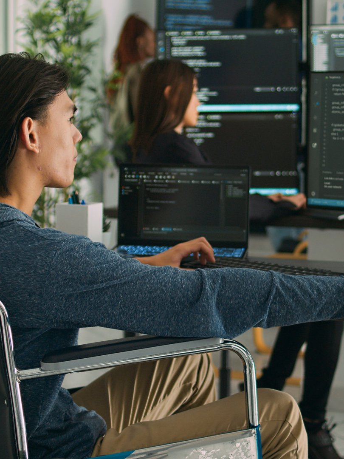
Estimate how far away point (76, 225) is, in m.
1.85
